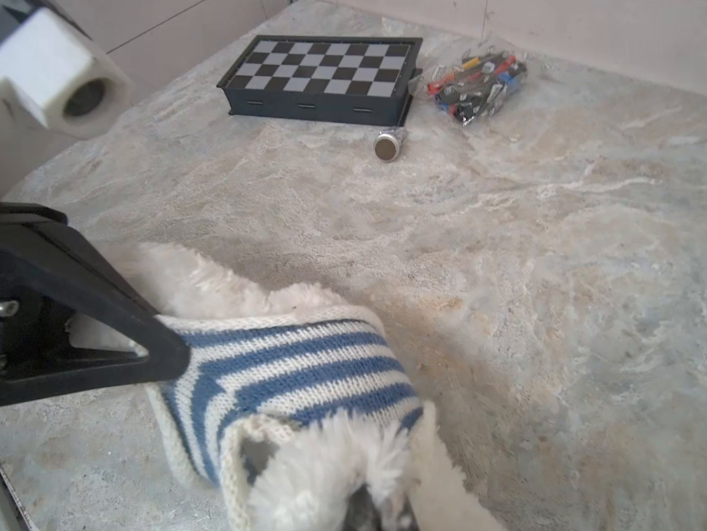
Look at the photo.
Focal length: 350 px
Depth of the black-and-grey folding chessboard case near (323,70) from the viewer? 0.478 m
Tell me the distance from the viewpoint to the small blue-and-white striped knitted shirt near (295,372). 0.139 m
As seen in the photo, which lies farther from the camera: point (517,294) or the small metal cylinder near (388,144)? The small metal cylinder near (388,144)
